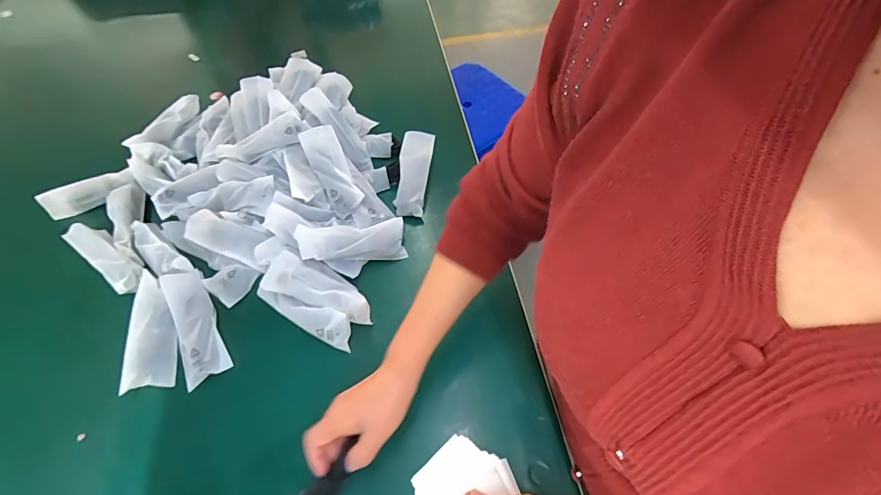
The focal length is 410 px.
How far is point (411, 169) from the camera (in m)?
0.650
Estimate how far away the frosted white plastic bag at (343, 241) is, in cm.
58.0
